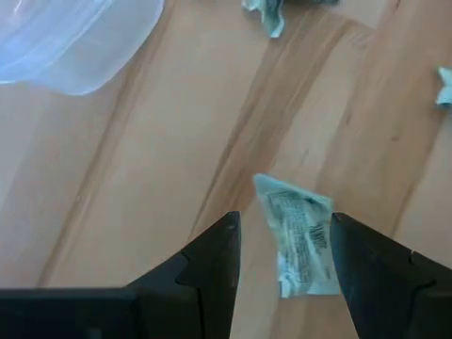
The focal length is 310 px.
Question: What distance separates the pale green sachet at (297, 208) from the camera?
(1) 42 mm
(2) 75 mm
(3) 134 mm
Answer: (3)

